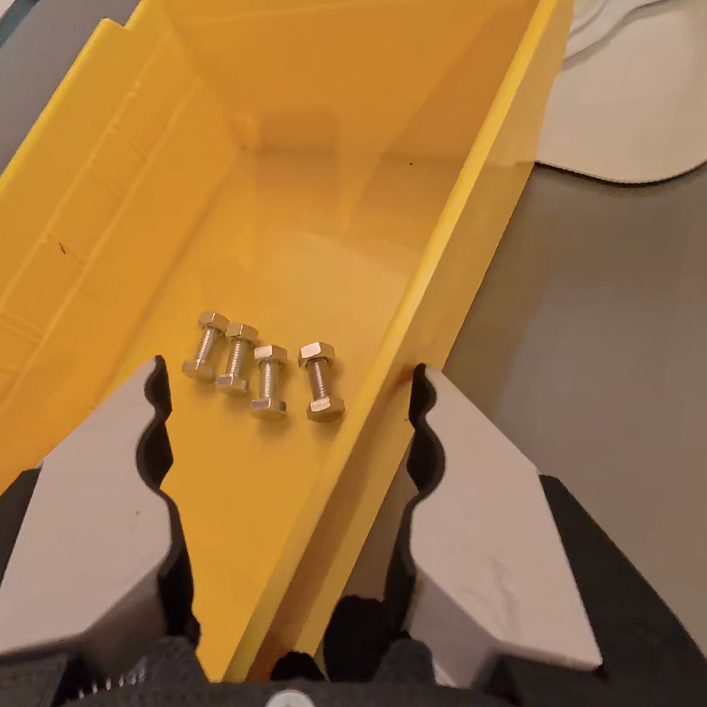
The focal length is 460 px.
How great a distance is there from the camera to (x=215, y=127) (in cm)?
28.6

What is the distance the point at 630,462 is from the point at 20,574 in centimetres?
19.3

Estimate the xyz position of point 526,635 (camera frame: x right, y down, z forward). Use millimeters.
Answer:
(23, 39, 62)

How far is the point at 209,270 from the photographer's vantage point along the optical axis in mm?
270

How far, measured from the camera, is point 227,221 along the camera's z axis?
282 mm

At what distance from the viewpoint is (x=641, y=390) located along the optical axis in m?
0.192

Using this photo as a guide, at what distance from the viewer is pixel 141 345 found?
0.855 feet

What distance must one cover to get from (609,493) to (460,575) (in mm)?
133

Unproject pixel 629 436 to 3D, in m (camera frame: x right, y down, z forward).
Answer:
(0.101, 0.033, 0.186)

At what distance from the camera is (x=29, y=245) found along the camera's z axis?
0.209 m

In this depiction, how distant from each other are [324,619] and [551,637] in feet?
0.359

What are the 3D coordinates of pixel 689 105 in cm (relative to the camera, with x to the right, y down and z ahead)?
(14.1, -10.5, 23.7)

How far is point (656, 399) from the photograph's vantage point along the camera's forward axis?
189mm

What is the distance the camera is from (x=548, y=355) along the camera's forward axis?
0.679 ft

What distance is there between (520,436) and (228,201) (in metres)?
0.216

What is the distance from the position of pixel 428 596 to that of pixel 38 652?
0.054 metres

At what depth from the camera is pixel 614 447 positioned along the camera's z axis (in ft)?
0.606
